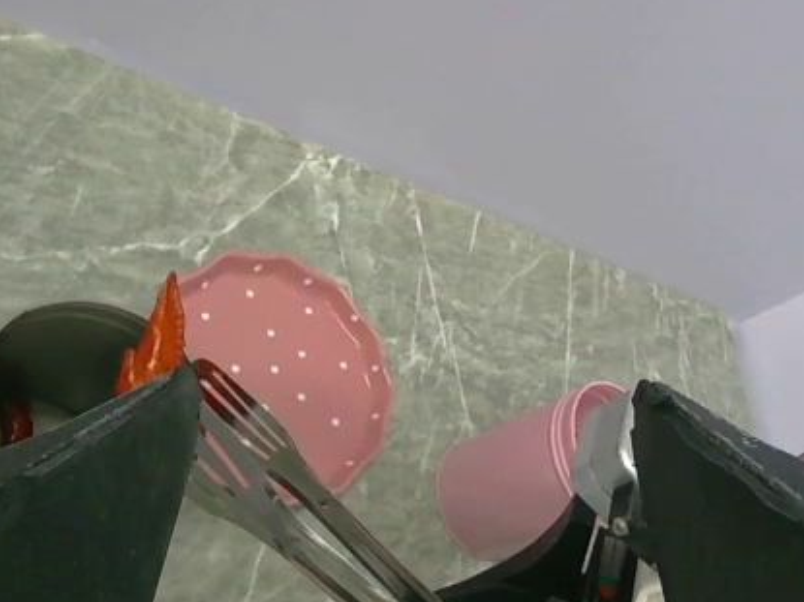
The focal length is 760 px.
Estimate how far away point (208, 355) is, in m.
0.543
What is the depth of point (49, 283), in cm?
50.1
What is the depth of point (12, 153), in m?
0.521
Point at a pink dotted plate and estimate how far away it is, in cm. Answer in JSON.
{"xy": [276, 322], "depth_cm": 59.2}
